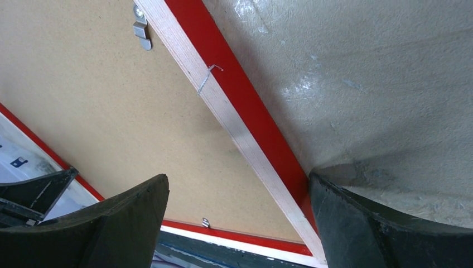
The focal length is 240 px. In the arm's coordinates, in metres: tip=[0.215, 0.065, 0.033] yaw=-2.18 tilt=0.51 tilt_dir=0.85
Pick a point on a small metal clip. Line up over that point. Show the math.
Small metal clip: pixel (140, 24)
Spot straight below the gripper: (248, 164)
Error right in the picture ≈ -0.065 m
Error up in the picture ≈ 0.076 m
Picture right, in the arm's axes = (cos(yaw), sin(yaw)) = (cos(-2.18), sin(-2.18)) = (-0.572, -0.820)
Picture up, in the arm's axes = (-sin(yaw), cos(yaw)) = (0.820, -0.572)
Move = error right × picture right + error up × picture up = -0.065 × (-0.572, -0.820) + 0.076 × (0.820, -0.572) = (0.099, 0.010) m
Goal = tip + move = (0.215, 0.065) + (0.099, 0.010) = (0.314, 0.075) m
Distance to move = √(0.099² + 0.010²) = 0.100 m
Lined up before the move (within 0.02 m)? 0.100 ≥ 0.02, so no
